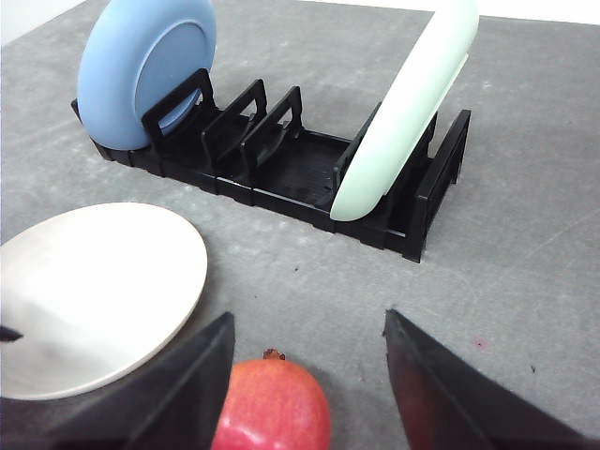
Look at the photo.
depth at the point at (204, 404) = 9.7 cm
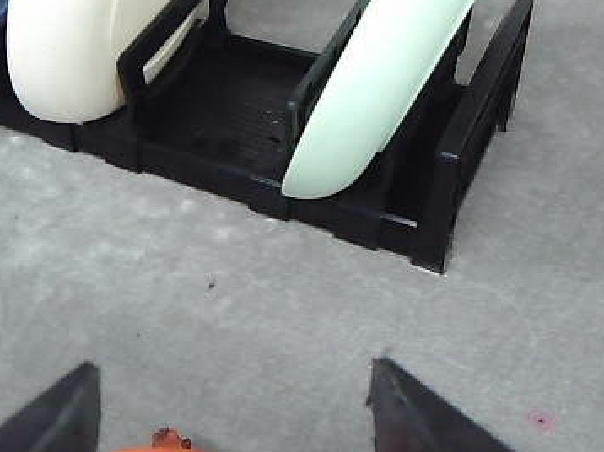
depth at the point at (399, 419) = 10.7 cm
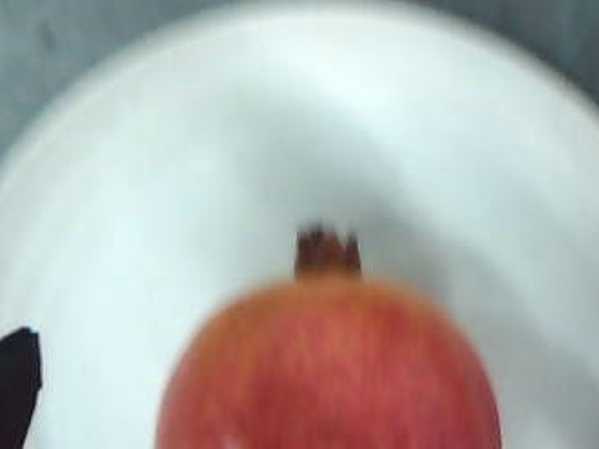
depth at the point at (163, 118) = 23.6 cm
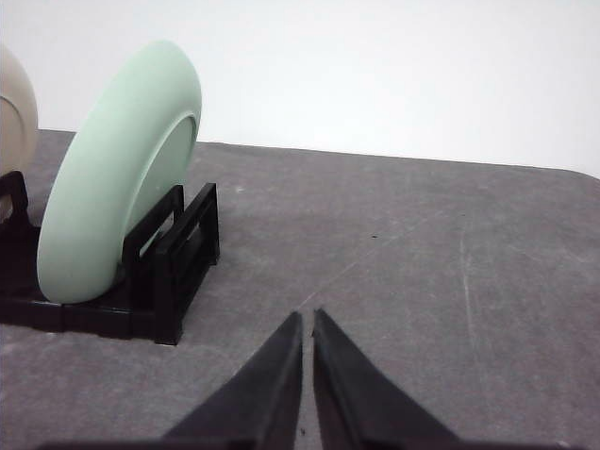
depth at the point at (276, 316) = 33.9 cm
